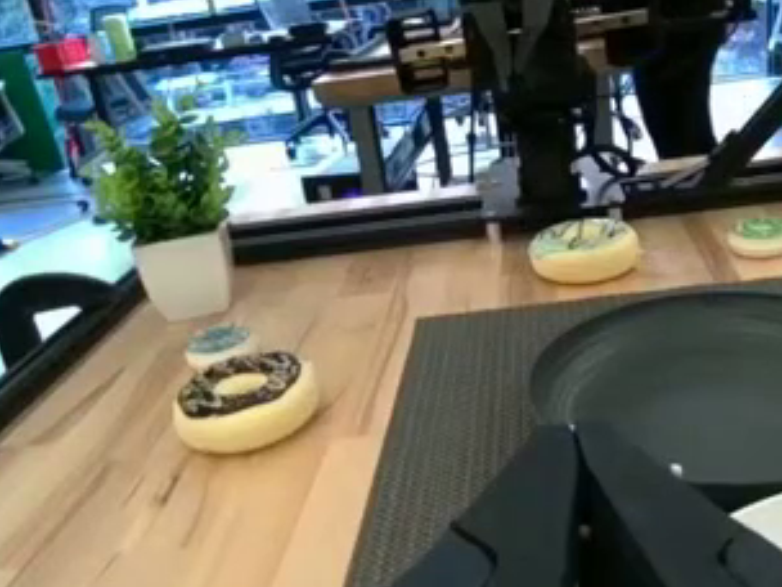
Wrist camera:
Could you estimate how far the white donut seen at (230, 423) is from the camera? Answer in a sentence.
Seen from the camera, the white donut seen at (230, 423) lies at a depth of 44.9 cm.
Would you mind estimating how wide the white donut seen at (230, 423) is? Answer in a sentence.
The physical width of the white donut seen at (230, 423) comes out to 8.0 cm.
